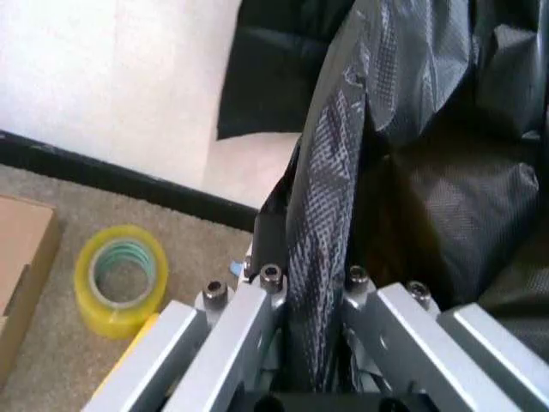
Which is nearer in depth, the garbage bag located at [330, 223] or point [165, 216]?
The garbage bag located at [330, 223]
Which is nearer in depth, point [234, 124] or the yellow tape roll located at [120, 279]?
Point [234, 124]
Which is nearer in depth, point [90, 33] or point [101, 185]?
Point [90, 33]
